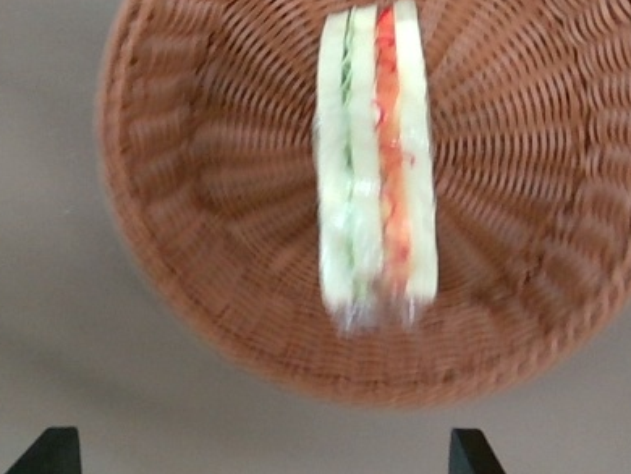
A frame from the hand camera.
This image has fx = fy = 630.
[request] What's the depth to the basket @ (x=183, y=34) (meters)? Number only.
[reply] 0.330
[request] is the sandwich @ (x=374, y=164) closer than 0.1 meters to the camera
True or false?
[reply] False.
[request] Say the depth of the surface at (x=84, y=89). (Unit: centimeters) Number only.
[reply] 37.1
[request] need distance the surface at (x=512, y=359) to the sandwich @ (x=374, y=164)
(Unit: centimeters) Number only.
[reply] 15.1
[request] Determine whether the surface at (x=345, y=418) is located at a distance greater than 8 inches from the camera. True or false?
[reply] True.
